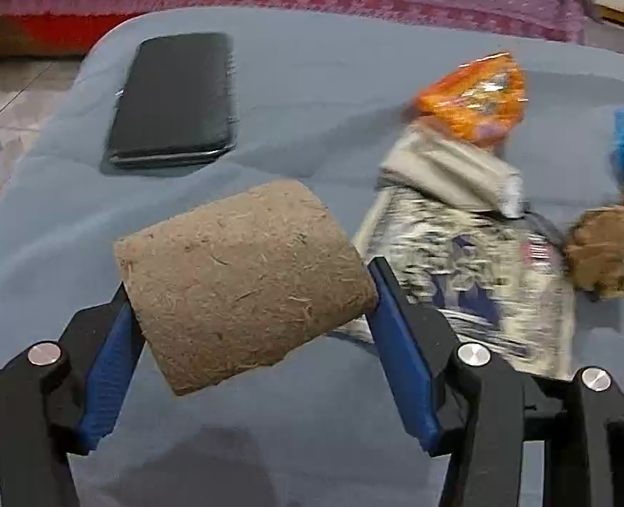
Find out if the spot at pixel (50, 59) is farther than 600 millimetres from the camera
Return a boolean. true
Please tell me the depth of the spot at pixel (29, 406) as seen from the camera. 60 millimetres
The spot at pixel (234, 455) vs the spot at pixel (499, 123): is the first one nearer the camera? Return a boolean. true
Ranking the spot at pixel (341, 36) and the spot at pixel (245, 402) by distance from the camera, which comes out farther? the spot at pixel (341, 36)
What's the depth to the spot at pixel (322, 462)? 157 millimetres
